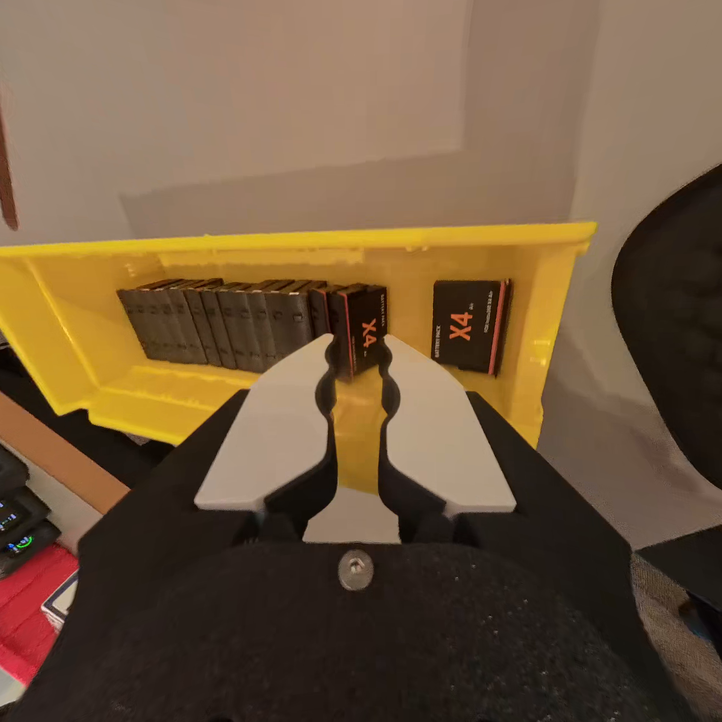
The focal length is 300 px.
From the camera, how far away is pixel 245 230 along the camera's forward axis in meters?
0.21

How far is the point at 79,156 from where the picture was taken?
228 mm

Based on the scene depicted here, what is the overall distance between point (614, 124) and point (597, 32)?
3.4 cm

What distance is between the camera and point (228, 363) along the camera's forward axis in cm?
21.5

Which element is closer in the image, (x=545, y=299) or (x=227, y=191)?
(x=545, y=299)

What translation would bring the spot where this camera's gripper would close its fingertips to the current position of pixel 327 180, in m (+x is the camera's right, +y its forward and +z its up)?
(-0.018, 0.034, 0.096)

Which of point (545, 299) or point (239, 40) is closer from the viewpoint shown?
point (545, 299)

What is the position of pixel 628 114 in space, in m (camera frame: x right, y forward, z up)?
(0.111, 0.126, 0.103)

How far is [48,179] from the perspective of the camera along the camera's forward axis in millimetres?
248

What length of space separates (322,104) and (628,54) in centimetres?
13.4

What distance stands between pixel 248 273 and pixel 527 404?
199mm

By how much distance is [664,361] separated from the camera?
0.15 metres

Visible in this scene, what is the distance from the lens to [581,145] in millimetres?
135

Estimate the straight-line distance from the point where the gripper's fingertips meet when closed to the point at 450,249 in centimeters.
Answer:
7.9

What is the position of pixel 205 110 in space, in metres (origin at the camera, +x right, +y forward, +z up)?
(-0.093, 0.183, 0.151)

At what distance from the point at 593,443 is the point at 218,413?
223 millimetres

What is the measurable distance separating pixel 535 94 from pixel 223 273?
21.3cm

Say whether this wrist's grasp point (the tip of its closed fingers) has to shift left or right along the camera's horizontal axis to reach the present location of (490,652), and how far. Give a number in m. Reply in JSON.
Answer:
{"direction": "right", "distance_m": 0.019}

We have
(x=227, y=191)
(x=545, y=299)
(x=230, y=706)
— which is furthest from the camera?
(x=227, y=191)

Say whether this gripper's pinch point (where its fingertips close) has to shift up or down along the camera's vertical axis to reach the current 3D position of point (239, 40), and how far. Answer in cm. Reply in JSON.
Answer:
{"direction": "up", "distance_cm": 16.1}

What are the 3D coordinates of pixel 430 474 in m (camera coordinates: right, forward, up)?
(0.016, 0.069, -0.026)

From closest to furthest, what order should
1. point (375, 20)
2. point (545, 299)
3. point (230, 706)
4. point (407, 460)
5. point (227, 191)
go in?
point (230, 706), point (407, 460), point (545, 299), point (375, 20), point (227, 191)

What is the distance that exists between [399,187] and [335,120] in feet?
0.16

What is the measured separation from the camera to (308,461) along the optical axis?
2.79 inches

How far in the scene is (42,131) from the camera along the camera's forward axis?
0.23m

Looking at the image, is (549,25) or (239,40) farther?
(239,40)

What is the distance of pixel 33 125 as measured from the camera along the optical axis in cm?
22.9
